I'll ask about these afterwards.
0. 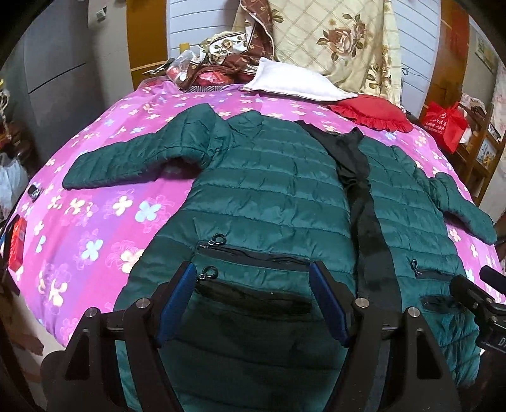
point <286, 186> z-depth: 10.0 inches
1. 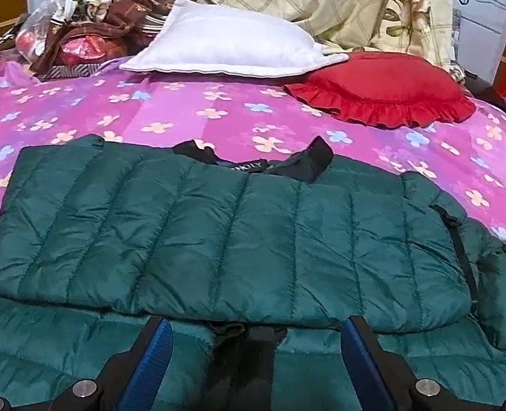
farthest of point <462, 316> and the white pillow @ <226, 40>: the white pillow @ <226, 40>
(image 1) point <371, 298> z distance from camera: 8.4 inches
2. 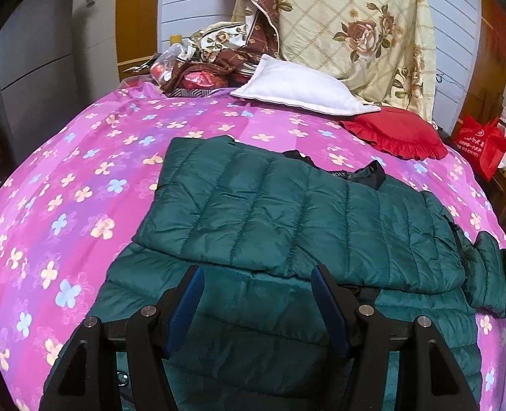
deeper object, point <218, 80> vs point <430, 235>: point <218, 80>
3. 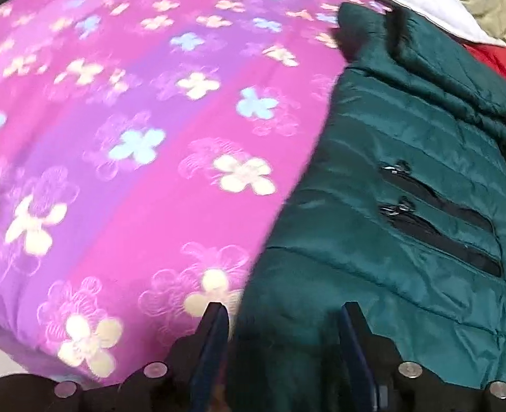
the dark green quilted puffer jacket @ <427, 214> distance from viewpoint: 7.5 inches
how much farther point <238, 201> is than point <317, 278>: 2.6 inches
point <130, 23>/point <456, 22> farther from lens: point <456, 22>
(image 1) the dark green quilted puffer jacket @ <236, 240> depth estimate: 9.2 inches
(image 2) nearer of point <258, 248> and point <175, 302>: point <175, 302>
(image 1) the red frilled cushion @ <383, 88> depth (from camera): 20.9 inches
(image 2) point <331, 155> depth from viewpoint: 15.8 inches
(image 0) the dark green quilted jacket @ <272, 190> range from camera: 9.7 inches
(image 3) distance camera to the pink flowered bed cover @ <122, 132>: 8.8 inches
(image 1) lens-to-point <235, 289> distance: 7.9 inches
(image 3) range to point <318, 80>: 12.2 inches
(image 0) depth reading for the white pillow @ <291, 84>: 24.0 inches
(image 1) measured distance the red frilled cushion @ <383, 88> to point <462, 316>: 17.3 inches
